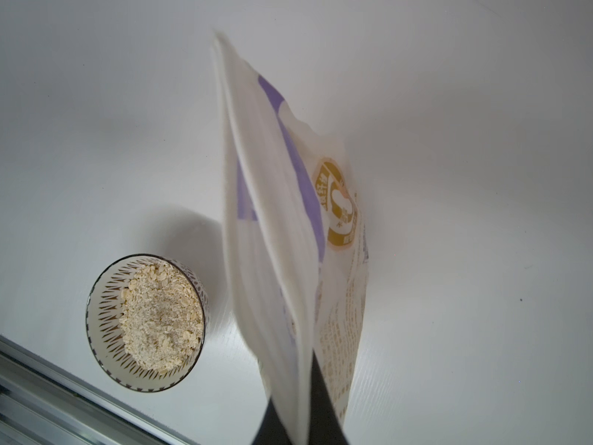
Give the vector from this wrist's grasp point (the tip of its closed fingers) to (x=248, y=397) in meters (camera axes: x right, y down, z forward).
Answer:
(-0.054, 0.127, 0.178)

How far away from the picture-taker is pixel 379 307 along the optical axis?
0.831 feet

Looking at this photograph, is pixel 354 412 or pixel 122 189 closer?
pixel 354 412

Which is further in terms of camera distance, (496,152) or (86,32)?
(86,32)

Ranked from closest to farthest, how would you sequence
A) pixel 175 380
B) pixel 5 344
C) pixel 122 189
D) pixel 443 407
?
pixel 175 380 < pixel 443 407 < pixel 122 189 < pixel 5 344

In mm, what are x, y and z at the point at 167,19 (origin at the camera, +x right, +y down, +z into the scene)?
(-144, -213, 280)

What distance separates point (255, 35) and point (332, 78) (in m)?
0.096

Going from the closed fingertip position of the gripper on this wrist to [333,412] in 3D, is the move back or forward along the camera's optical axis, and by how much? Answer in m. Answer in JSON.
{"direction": "back", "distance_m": 0.031}

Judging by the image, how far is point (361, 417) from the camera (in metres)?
0.258

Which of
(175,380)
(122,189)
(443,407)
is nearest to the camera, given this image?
(175,380)

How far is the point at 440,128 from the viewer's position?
9.59 inches

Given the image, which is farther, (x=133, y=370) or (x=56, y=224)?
(x=56, y=224)

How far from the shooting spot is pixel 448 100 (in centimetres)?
24.2

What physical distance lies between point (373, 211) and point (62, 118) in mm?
371

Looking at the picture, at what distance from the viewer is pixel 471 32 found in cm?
23.9

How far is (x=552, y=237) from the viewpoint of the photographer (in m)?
0.231

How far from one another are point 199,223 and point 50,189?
19.0cm

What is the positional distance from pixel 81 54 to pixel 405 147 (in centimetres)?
38.2

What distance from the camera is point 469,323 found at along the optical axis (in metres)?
0.242

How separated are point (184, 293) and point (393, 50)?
1.000 ft

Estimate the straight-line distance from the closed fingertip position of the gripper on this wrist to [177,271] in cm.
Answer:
18.7

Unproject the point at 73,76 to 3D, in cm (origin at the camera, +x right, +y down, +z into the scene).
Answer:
(-26.2, -16.0, 29.6)

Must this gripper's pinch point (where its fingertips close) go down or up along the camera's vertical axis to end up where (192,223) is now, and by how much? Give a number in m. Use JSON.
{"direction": "up", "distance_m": 0.048}

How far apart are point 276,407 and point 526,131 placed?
0.309 meters

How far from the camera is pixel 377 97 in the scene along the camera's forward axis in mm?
251

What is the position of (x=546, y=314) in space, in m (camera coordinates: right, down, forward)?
(0.237, 0.081, 0.233)

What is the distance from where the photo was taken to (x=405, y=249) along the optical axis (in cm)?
24.9
